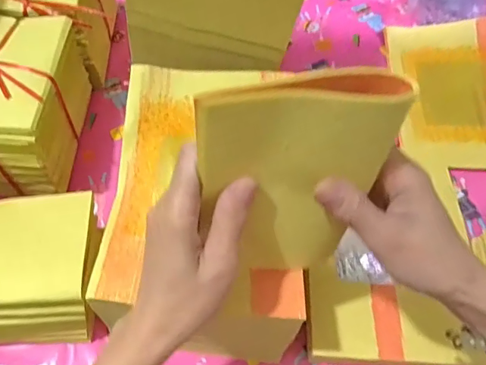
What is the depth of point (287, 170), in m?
0.275
